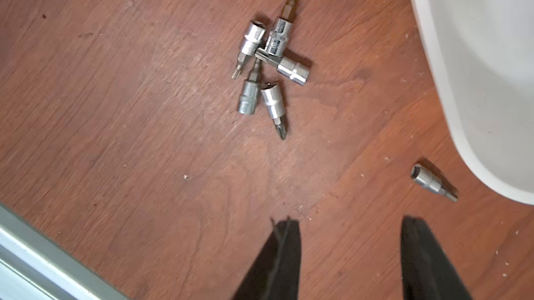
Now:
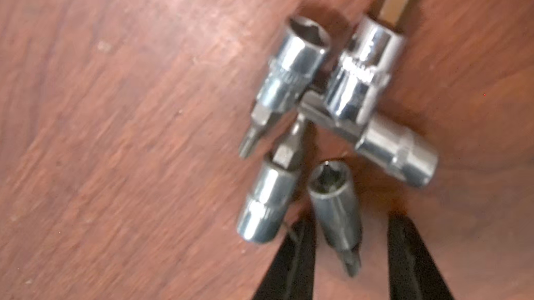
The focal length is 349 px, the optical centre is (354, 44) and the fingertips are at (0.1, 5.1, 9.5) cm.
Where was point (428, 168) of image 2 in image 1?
[305, 77]
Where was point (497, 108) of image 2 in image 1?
[335, 54]
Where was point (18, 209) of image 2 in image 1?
[128, 120]
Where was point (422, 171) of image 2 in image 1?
[302, 79]
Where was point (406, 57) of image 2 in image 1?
[295, 32]
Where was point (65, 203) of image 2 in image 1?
[152, 114]
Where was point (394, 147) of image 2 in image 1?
[292, 71]
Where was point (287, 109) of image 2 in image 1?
[251, 54]
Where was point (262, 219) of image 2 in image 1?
[247, 104]
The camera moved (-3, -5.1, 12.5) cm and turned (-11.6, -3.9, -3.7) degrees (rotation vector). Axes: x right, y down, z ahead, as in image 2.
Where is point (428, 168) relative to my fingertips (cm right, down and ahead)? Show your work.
Same point in image 1: (305, 77)
Lens distortion: small
Corrected for the turn = (305, 77) rotated by (11.6, 3.9, 3.7) degrees = (329, 4)
Parallax in y = 4 − 168 = -164 px
Pixels from centre = 4 − 44 = -40 px
Depth = (focal length × move down − pixels from centre × move ahead) ÷ parallax = (349 × (-5.1) − (-40) × 12.5) ÷ (-164) = (-1779.9 − (-500)) ÷ (-164) = -1279.9 ÷ (-164) = 7.8 cm
Right of the camera ≈ 1.7 cm
Down from the camera ≈ 2.6 cm
From the fingertips = (right, down, depth) − fingertips = (1.7, 2.6, 7.8) − (0.1, 5.1, 9.5) = (1.6, -2.5, -1.7) cm
If I closed now, would that point be between the fingertips? no
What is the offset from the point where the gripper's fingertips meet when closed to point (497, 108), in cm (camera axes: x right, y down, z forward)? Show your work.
Same point in image 1: (335, 54)
Lens distortion: small
Corrected for the turn = (335, 54) rotated by (11.6, 3.9, 3.7) degrees = (360, -18)
Parallax in x = 360 − 497 = -137 px
Pixels from centre = 360 − 354 = 6 px
Depth = (focal length × move right − pixels from centre × move ahead) ÷ parallax = (349 × (-3) − 6 × 12.5) ÷ (-137) = (-1047 − 75) ÷ (-137) = -1122 ÷ (-137) = 8.2 cm
Right of the camera = (x − centre x) × depth ÷ focal length = (497 − 354) × 8.2 ÷ 349 = 3.4 cm
Down from the camera = (y − centre y) × depth ÷ focal length = (108 − 44) × 8.2 ÷ 349 = 1.5 cm
From the fingertips = (right, down, depth) − fingertips = (3.4, 1.5, 8.2) − (0.1, 5.1, 9.5) = (3.3, -3.6, -1.3) cm
If I closed now, would that point be between the fingertips? no
